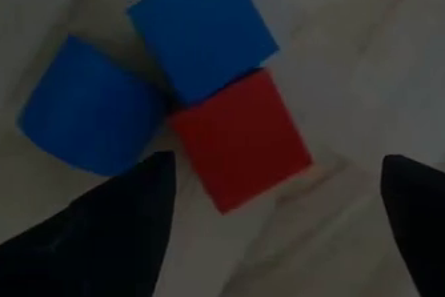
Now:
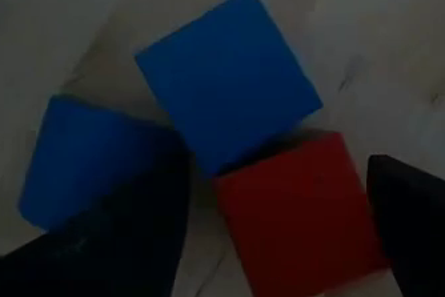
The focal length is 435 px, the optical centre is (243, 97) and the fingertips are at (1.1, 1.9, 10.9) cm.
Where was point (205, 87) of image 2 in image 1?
[188, 35]
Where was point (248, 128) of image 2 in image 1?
[222, 67]
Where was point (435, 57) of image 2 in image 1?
[364, 9]
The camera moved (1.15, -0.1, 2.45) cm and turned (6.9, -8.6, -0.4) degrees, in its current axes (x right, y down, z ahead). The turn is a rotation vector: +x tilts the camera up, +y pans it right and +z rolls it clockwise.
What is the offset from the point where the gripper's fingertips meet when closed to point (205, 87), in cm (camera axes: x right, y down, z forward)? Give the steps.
Same point in image 1: (188, 35)
Lens distortion: small
With the camera's turn undone = (188, 35) rotated by (-6.9, 8.6, 0.4) degrees = (254, 88)
Disparity in x = 254 − 205 = 49 px
Pixels from centre = 254 − 243 = 11 px
Depth = (focal length × move right − pixels from centre × move ahead) / disparity = (435 × 1.15 − 11 × 2.45) / 49 = (500.25 − 26.95) / 49 = 473.3 / 49 = 9.7 cm
Right of the camera = (x − centre x) × depth / focal length = (205 − 243) × 9.7 / 435 = -0.8 cm
Down from the camera = (y − centre y) × depth / focal length = (87 − 97) × 9.7 / 435 = -0.2 cm
From the fingertips = (right, down, depth) − fingertips = (-0.8, -0.2, 9.7) − (1.1, 1.9, 10.9) = (-1.9, -2.1, -1.2) cm
Would closing now pinch that exact spot? no
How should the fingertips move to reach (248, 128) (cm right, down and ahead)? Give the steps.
Same point in image 1: (222, 67)
Lens distortion: small
With the camera's turn undone = (222, 67) rotated by (-6.9, 8.6, 0.4) degrees = (288, 120)
Disparity in x = 288 − 248 = 40 px
Pixels from centre = 288 − 243 = 45 px
Depth = (focal length × move right − pixels from centre × move ahead) / disparity = (435 × 1.15 − 45 × 2.45) / 40 = (500.25 − 110.25) / 40 = 390 / 40 = 9.8 cm
Right of the camera = (x − centre x) × depth / focal length = (248 − 243) × 9.8 / 435 = 0.1 cm
Down from the camera = (y − centre y) × depth / focal length = (128 − 97) × 9.8 / 435 = 0.7 cm
From the fingertips = (right, down, depth) − fingertips = (0.1, 0.7, 9.8) − (1.1, 1.9, 10.9) = (-1.0, -1.2, -1.1) cm
Would closing now pinch that exact spot? maybe
